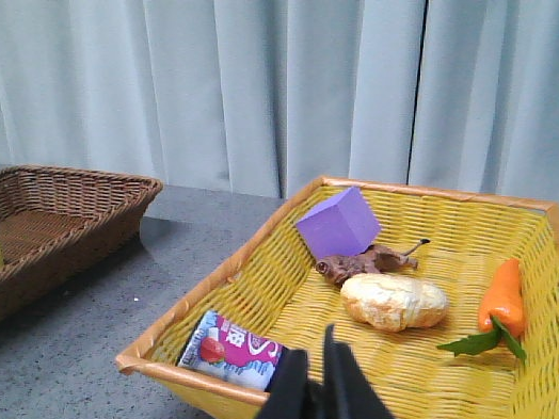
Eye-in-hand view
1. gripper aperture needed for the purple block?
approximately 7.9 cm
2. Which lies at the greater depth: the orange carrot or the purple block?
the purple block
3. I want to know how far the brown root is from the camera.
approximately 53.5 cm
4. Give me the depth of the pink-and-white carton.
approximately 35.6 cm
